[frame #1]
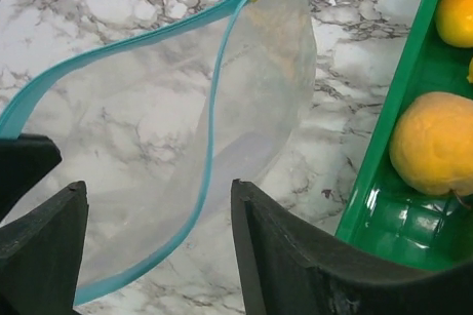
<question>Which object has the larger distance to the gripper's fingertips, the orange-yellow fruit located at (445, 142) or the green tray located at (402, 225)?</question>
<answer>the green tray</answer>
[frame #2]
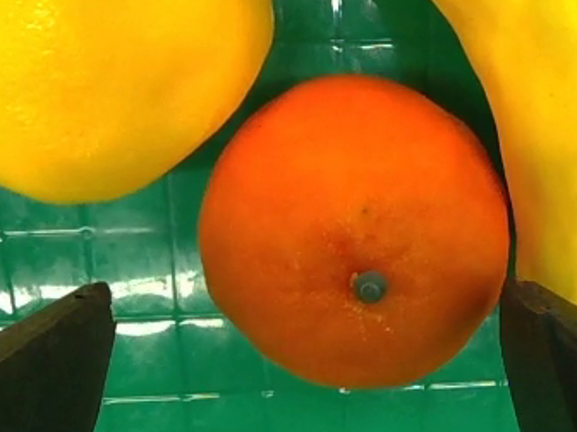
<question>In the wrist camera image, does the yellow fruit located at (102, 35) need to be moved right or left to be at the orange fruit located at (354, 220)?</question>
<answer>right</answer>
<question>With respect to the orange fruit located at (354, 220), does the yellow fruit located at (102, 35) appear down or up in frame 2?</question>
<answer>up</answer>
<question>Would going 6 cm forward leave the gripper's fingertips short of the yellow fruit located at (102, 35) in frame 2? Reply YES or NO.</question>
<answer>NO</answer>
